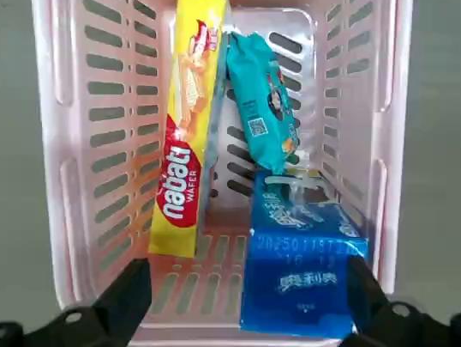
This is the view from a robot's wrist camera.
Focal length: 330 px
Would a small pan to the left move the blue packet near column 302, row 264 closer to the edge of the picture?

yes

If an object sitting exactly at the photo's centre swapped places with the blue packet near column 302, row 264, which way would the blue packet near column 302, row 264 move, right or left?

left

